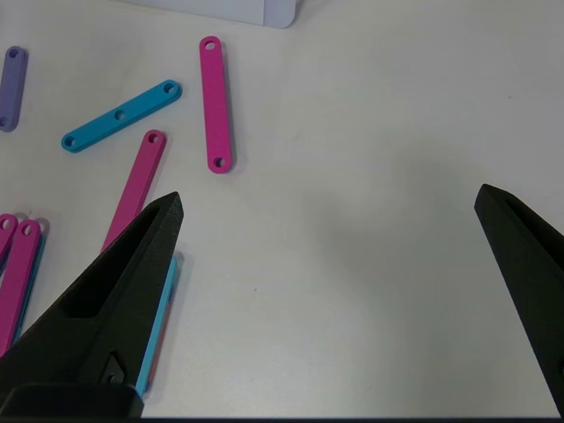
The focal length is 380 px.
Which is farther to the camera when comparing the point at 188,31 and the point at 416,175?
the point at 188,31

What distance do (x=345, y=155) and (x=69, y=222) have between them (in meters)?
0.246

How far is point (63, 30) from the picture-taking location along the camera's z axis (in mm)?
391

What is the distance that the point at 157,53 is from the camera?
14.52 inches

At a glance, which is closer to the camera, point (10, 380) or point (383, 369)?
point (10, 380)

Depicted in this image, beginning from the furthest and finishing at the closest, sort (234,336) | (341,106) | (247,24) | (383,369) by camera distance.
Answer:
(247,24) > (341,106) > (234,336) > (383,369)

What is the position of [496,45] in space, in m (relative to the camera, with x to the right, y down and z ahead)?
(0.187, -0.144, 0.323)

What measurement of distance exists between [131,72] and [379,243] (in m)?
0.278

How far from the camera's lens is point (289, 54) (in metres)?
0.349

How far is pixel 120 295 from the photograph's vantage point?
0.085 meters

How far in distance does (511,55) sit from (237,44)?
0.243 metres

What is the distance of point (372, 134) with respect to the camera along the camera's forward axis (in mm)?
321

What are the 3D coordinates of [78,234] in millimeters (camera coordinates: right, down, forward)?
(-176, 20, 338)

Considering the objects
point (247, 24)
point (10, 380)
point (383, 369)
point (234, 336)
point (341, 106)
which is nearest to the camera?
point (10, 380)

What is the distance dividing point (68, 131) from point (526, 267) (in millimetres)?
385

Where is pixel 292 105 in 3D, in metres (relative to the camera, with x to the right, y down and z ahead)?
(0.010, -0.093, 0.337)

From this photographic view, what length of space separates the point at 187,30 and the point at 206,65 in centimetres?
5.6

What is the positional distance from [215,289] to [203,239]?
0.138 ft

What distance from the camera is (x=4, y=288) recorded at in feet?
1.058

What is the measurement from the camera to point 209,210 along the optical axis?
325mm

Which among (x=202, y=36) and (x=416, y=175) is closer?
(x=416, y=175)

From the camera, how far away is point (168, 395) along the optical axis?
0.966 ft

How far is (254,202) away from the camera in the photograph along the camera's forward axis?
322 mm
